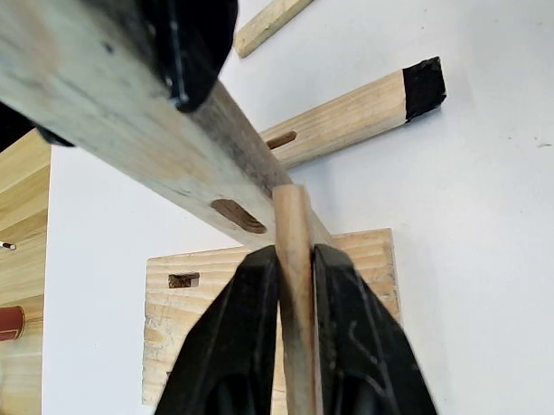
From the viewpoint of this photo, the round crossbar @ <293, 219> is 9.1 centimetres away.
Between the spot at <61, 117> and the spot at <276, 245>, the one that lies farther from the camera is the spot at <276, 245>.
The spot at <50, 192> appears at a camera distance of 41.9 centimetres.
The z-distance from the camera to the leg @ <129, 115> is 6.8 centimetres.
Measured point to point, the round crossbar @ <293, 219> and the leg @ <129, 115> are 5.3 centimetres apart.
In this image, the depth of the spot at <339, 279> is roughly 6.9 centimetres.
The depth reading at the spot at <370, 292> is 6.7 centimetres.
